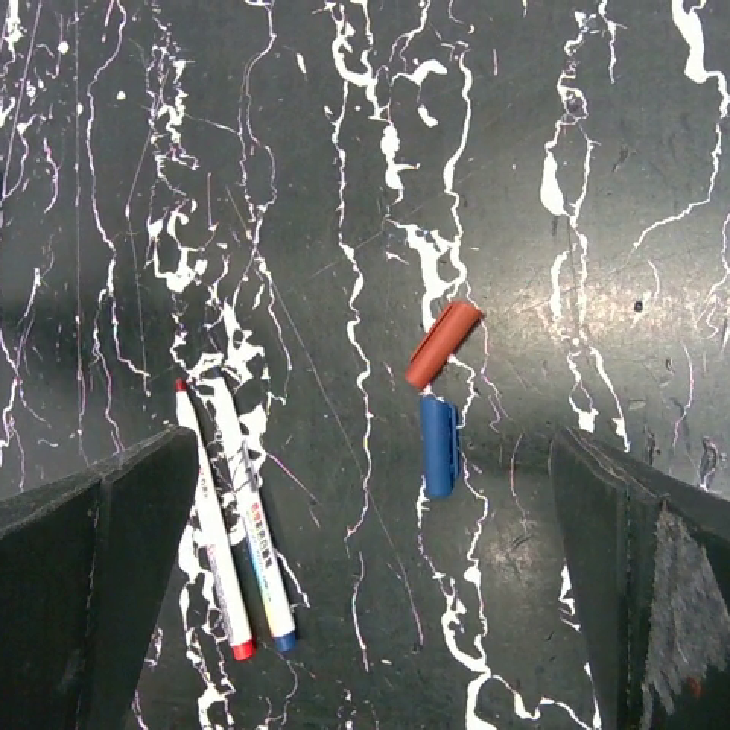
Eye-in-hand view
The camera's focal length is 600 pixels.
> Relative to the fingertips, is the white pen seen at (x=207, y=501) or the blue pen cap seen at (x=440, y=417) nearer?
Go with the blue pen cap.
> In gripper-forward terms, how far away is the red pen cap seen at (x=457, y=320) from the tips?
The red pen cap seen at (x=457, y=320): 0.091 meters.
> Need the left-right offset of the red pen cap seen at (x=457, y=320) wrt the fingertips.
Probably 0.031 meters to the right.
